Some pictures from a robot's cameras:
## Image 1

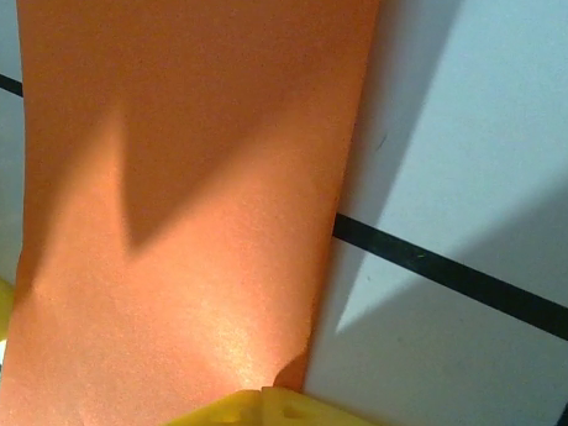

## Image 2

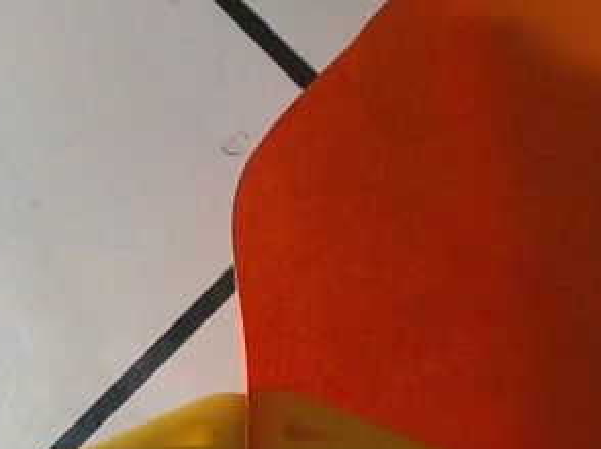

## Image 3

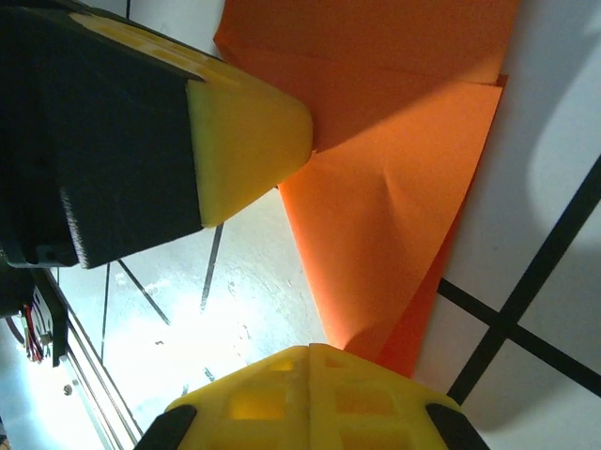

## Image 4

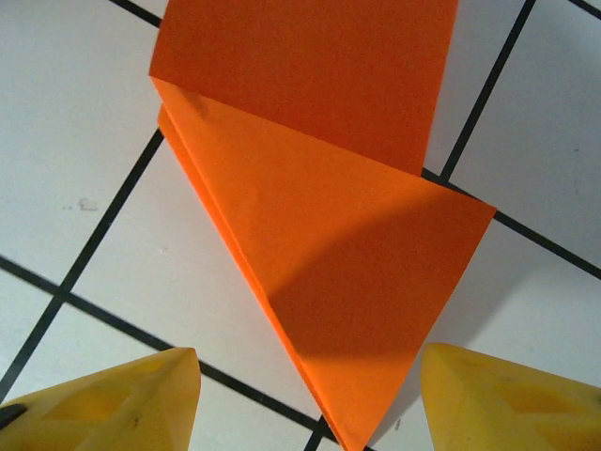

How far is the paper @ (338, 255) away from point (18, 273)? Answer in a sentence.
The Euclidean distance from the paper @ (338, 255) to point (18, 273) measures 10.7 cm.

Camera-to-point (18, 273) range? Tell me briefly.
In camera coordinates, point (18, 273) has a depth of 12.3 cm.

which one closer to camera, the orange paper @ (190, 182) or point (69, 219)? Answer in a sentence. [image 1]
Weighing the orange paper @ (190, 182) against point (69, 219) for camera distance, the nearer is the orange paper @ (190, 182).

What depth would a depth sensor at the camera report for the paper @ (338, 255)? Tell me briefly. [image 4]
The depth of the paper @ (338, 255) is 11.7 cm.

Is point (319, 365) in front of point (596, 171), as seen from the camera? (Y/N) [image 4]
Y

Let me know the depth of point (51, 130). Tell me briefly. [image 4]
The range from the camera to point (51, 130) is 12.8 cm.

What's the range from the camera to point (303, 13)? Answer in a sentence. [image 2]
By my estimate, point (303, 13) is 14.5 cm from the camera.

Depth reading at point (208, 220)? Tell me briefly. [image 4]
Point (208, 220) has a depth from the camera of 13.1 cm.

